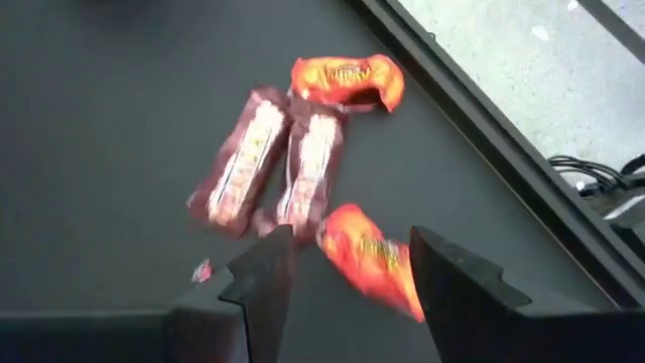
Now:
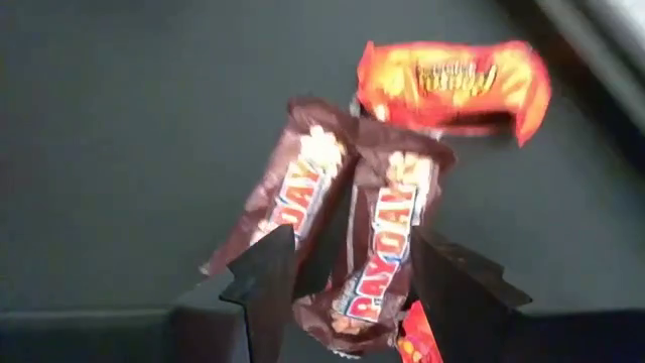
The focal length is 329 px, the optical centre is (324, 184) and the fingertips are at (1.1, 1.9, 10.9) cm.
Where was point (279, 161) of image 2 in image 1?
[243, 121]
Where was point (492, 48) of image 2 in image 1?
[367, 58]
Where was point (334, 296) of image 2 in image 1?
[278, 201]
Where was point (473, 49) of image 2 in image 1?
[357, 60]
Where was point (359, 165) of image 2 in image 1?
[293, 124]
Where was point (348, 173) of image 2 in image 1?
[286, 130]
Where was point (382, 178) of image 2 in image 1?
[306, 130]
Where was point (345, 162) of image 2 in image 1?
[284, 123]
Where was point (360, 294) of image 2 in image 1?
[294, 198]
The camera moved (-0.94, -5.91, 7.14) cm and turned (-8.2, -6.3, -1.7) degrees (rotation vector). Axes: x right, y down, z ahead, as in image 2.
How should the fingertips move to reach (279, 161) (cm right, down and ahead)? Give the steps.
Same point in image 1: (243, 121)
Lens distortion: small
Without the rotation = (243, 121) rotated by (8.2, 6.3, 1.7) degrees = (281, 70)
Parallax in y = 70 - 161 = -91 px
Pixels from centre = 70 - 184 = -114 px
Depth = (focal length * move down - pixels from centre * move ahead) / parallax = (329 * (-5.91) - (-114) * 7.14) / (-91) = (-1944.39 - (-813.96)) / (-91) = -1130.43 / (-91) = 12.4 cm
Right of the camera = (x - centre x) * depth / focal length = (279 - 324) * 12.4 / 329 = -1.7 cm
Down from the camera = (y - centre y) * depth / focal length = (161 - 184) * 12.4 / 329 = -0.9 cm
Offset = (right, down, depth) - fingertips = (-1.7, -0.9, 12.4) - (1.1, 1.9, 10.9) = (-2.8, -2.8, 1.5) cm
Between the fingers? no
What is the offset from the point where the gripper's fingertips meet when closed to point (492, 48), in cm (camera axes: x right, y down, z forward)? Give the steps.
Same point in image 1: (367, 58)
Lens distortion: small
Without the rotation = (367, 58) rotated by (8.2, 6.3, 1.7) degrees = (414, -1)
Parallax in x = 414 - 492 = -78 px
Pixels from centre = 414 - 324 = 90 px
Depth = (focal length * move right - pixels from centre * move ahead) / parallax = (329 * (-0.94) - 90 * 7.14) / (-78) = (-309.26 - 642.6) / (-78) = -951.86 / (-78) = 12.2 cm
Right of the camera = (x - centre x) * depth / focal length = (492 - 324) * 12.2 / 329 = 6.2 cm
Down from the camera = (y - centre y) * depth / focal length = (48 - 184) * 12.2 / 329 = -5.0 cm
Offset = (right, down, depth) - fingertips = (6.2, -5.0, 12.2) - (1.1, 1.9, 10.9) = (5.1, -6.9, 1.3) cm
Between the fingers? no
